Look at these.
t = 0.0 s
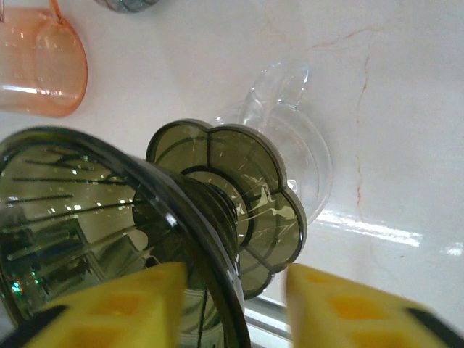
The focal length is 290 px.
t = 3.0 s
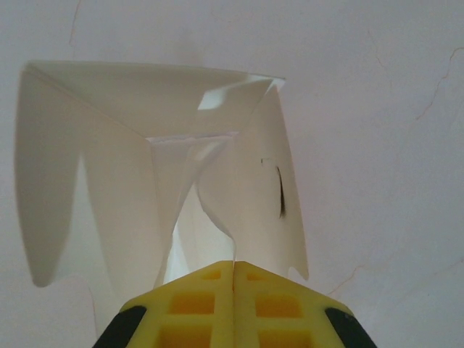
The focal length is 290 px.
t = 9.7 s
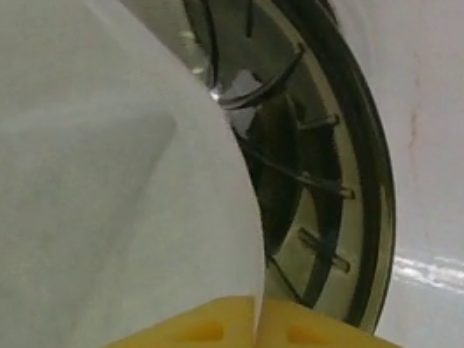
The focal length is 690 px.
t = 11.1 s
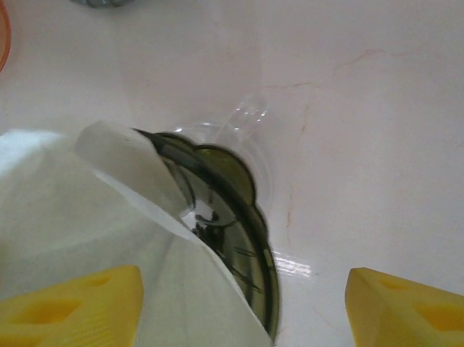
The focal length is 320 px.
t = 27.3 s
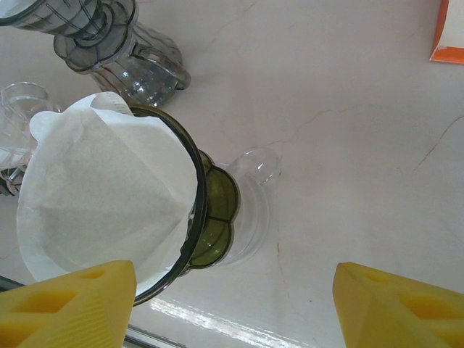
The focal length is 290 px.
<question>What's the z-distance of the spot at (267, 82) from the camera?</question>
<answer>Around 32.0cm.</answer>
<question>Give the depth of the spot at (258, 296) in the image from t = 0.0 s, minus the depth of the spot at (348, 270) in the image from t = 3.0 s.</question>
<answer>6.8cm.</answer>
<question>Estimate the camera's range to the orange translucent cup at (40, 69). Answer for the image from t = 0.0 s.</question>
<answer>Around 30.5cm.</answer>
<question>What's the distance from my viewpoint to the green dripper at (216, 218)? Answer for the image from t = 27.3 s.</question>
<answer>Around 20.3cm.</answer>
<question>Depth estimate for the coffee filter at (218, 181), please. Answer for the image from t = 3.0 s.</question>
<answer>Around 18.7cm.</answer>
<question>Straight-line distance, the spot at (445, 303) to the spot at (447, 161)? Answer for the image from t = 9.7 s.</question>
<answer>Around 6.0cm.</answer>
